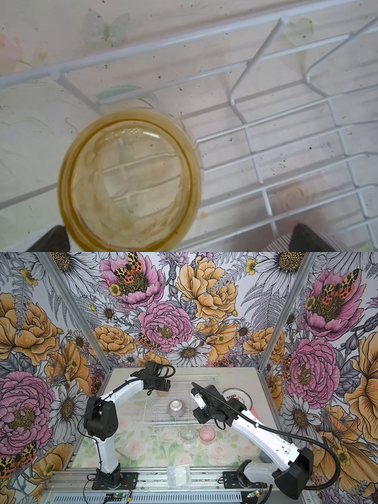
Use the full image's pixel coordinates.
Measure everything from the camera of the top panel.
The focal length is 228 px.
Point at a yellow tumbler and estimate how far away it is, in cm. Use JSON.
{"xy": [128, 187], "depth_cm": 20.6}
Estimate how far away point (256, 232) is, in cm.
20.9
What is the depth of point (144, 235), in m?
0.098
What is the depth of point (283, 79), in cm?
22.9
